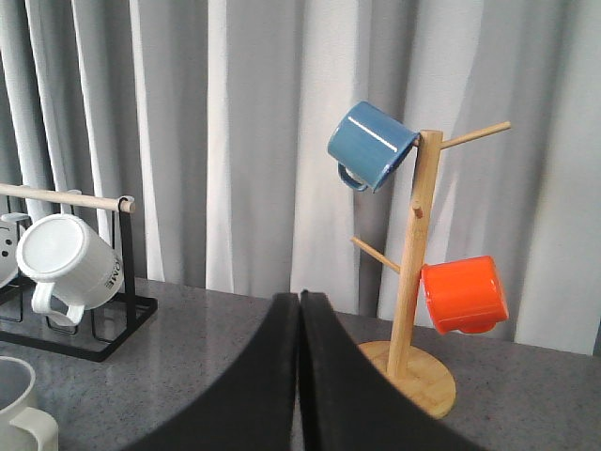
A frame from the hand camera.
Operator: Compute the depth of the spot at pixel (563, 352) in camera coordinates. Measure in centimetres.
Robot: 60.9
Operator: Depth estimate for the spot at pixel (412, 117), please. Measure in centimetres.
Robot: 58.1
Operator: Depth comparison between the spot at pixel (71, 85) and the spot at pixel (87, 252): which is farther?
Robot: spot at pixel (71, 85)
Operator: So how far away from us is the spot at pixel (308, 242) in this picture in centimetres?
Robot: 67.0
